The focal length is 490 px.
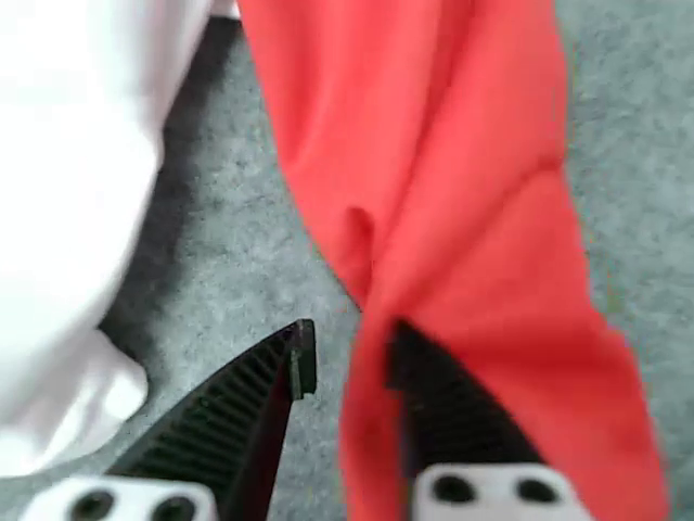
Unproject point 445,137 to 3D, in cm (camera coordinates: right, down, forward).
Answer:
(3.1, -3.2, 13.6)

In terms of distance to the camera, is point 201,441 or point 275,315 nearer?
point 201,441

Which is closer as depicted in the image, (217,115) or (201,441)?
(201,441)

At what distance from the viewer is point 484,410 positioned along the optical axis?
0.309 ft

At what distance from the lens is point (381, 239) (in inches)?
5.58

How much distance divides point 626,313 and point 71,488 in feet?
0.555

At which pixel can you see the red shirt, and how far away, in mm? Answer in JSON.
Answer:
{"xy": [434, 164], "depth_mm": 136}

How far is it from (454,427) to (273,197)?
0.283 feet

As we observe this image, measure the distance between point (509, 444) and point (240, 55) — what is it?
0.393ft

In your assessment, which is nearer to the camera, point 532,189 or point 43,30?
point 43,30

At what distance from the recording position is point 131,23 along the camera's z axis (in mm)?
108

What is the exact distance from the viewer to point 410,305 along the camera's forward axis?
14.0 centimetres

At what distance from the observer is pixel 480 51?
0.134 meters

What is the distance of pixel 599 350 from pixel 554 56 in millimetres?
86

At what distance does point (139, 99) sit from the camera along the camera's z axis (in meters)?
0.114

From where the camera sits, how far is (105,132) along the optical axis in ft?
0.370

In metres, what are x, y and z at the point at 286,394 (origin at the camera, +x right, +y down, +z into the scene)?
(-0.011, 0.033, 0.115)

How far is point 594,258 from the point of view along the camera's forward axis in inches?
6.47
